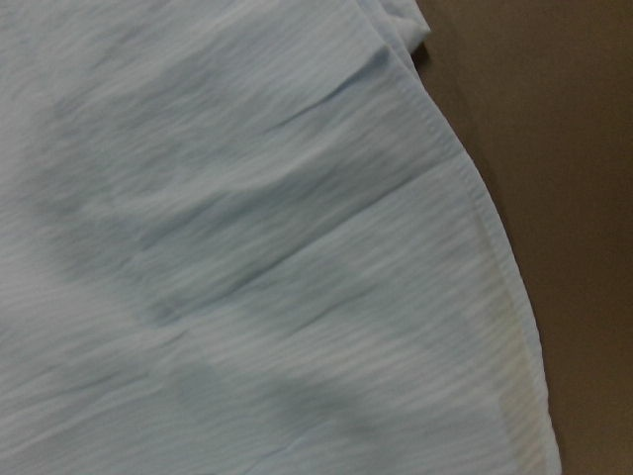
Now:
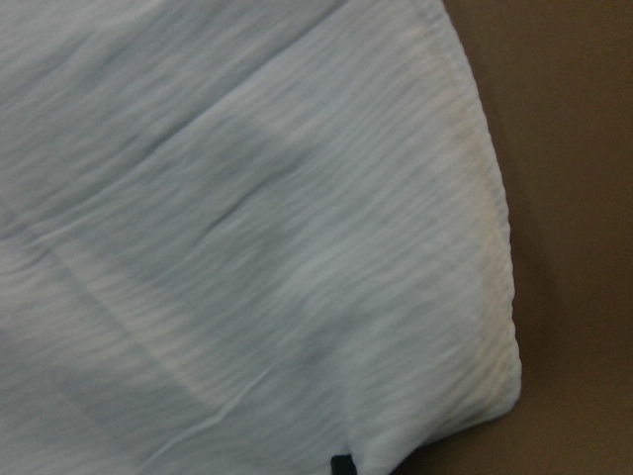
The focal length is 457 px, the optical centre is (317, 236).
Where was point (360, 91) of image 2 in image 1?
[417, 246]
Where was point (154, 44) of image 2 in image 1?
[272, 198]
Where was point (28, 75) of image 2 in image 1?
[185, 212]
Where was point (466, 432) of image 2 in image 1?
out of view
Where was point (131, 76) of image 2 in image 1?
[254, 220]
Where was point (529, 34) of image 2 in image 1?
[555, 210]
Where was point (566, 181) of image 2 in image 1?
[571, 328]
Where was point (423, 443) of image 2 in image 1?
out of view
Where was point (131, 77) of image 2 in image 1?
[254, 220]
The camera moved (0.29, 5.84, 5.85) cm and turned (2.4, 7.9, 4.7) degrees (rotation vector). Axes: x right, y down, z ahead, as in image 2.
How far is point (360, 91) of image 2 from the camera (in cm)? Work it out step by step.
Match in image 1: (417, 246)
Lens distortion: small
Without the rotation = (417, 246) rotated by (-2.4, -7.9, -4.7) degrees = (354, 259)
Shift in y = 259 - 91 = 168 px
Pixels from centre = 259 - 236 = 23 px
Depth = (focal length * move down - pixels from centre * move ahead) / shift = (457 * 5.84 - 23 * 5.85) / 168 = (2668.88 - 134.55) / 168 = 2534.33 / 168 = 15.1 cm
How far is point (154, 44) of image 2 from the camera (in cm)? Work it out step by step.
Match in image 1: (272, 198)
Lens distortion: small
Without the rotation = (272, 198) rotated by (-2.4, -7.9, -4.7) degrees = (205, 223)
Shift in y = 223 - 44 = 179 px
Pixels from centre = 223 - 236 = -13 px
Depth = (focal length * move down - pixels from centre * move ahead) / shift = (457 * 5.84 - (-13) * 5.85) / 179 = (2668.88 - (-76.05)) / 179 = 2744.93 / 179 = 15.3 cm
